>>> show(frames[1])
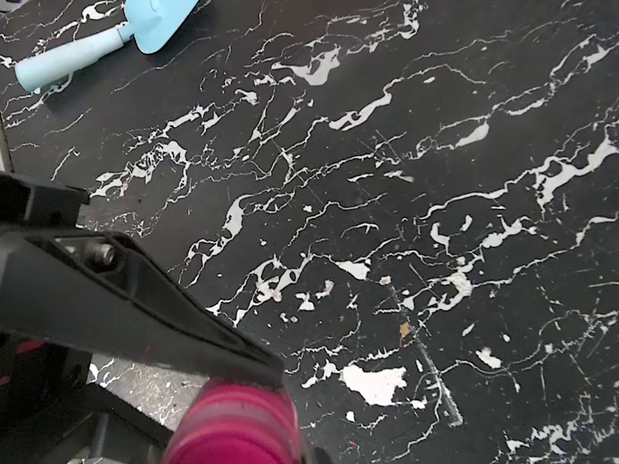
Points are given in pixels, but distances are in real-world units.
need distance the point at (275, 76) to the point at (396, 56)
approx. 3.8 inches
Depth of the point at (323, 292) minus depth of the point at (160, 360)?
approx. 8.6 inches
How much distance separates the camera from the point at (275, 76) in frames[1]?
approx. 14.7 inches
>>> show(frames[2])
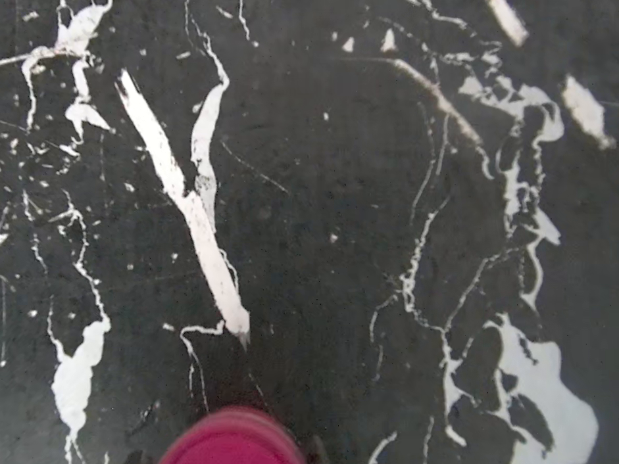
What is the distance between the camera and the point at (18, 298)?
approx. 4.4 inches
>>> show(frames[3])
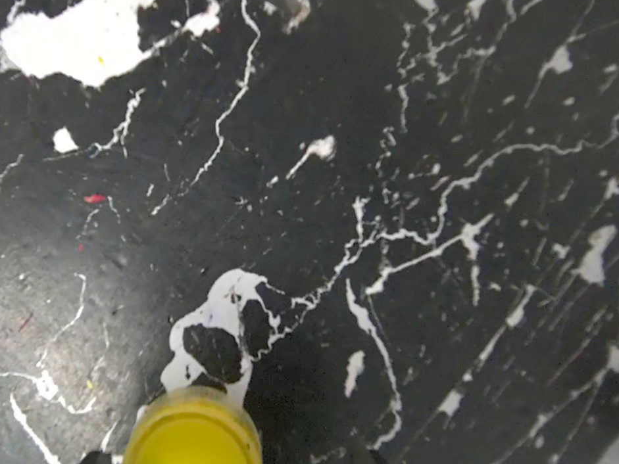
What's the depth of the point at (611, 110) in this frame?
approx. 4.8 inches
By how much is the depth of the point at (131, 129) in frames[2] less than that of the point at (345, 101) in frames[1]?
9.4 inches
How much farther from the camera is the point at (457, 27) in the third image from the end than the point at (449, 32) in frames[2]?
8.9 inches
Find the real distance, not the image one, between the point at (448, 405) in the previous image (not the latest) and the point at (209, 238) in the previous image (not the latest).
approx. 3.0 inches
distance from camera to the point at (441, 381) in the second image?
approx. 5.0 inches
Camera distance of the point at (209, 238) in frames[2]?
approx. 4.8 inches
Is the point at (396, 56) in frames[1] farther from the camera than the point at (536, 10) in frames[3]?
yes
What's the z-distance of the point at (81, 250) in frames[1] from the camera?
approx. 4.8 inches
